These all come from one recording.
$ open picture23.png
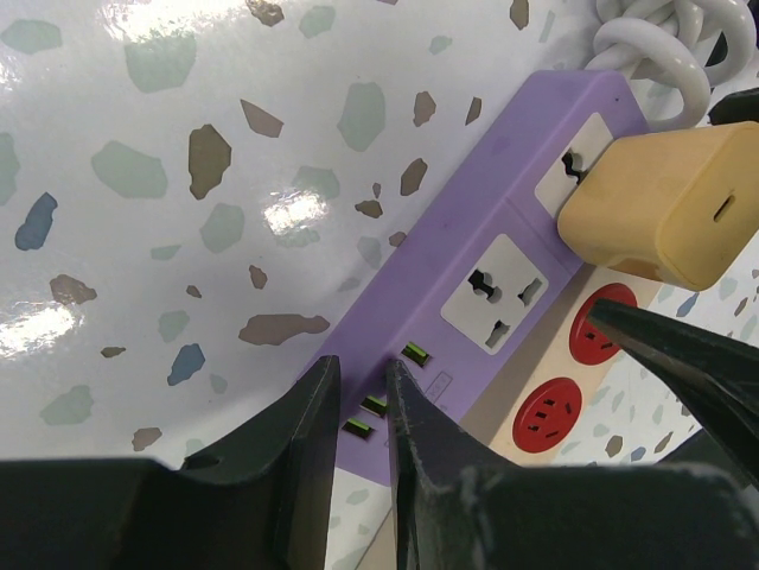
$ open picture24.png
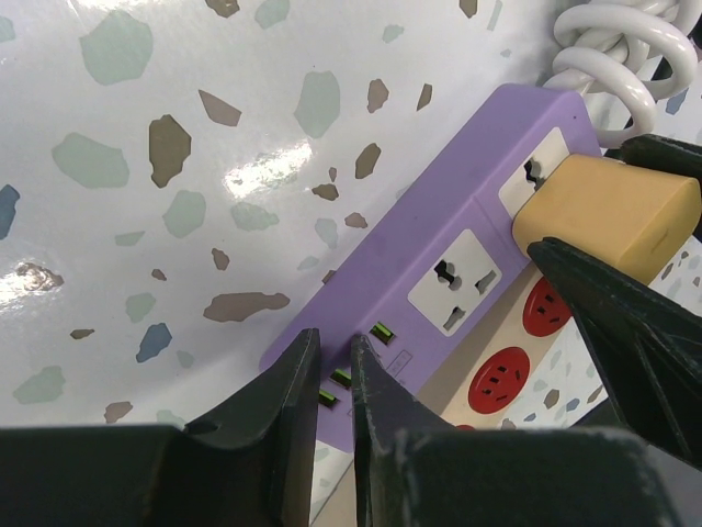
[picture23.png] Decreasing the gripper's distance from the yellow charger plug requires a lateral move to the right.
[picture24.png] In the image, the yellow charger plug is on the right.
